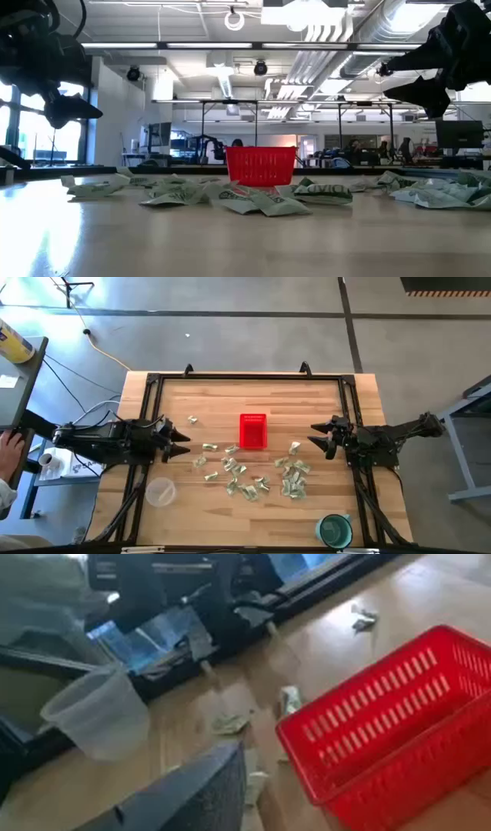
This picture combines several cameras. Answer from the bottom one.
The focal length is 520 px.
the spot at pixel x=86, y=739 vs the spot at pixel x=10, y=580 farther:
the spot at pixel x=10, y=580
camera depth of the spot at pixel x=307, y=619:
70 cm
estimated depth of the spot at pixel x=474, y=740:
29 cm
